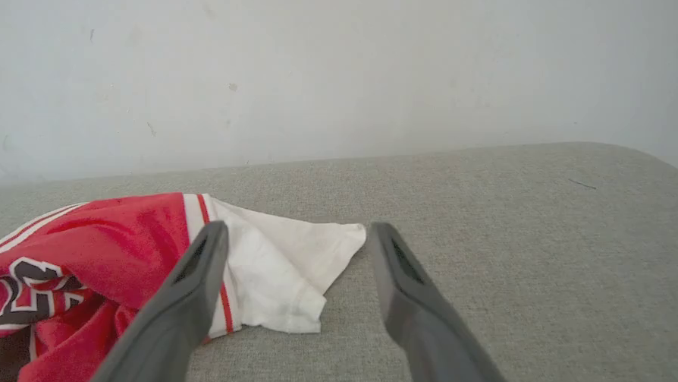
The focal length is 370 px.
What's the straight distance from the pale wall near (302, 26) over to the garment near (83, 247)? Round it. 34 centimeters
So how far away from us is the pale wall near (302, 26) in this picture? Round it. 42 centimeters
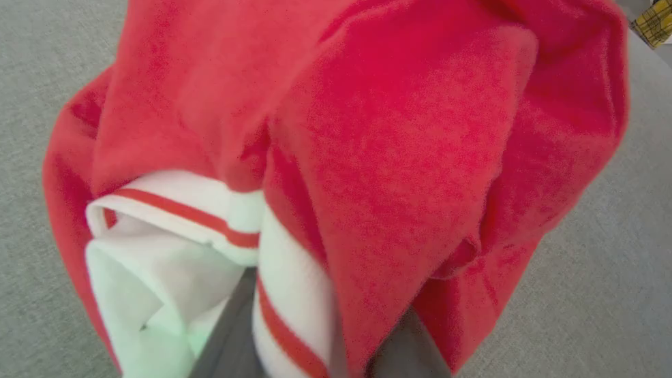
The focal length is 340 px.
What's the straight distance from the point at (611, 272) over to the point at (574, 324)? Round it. 5 centimeters
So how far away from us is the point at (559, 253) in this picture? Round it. 19 centimeters
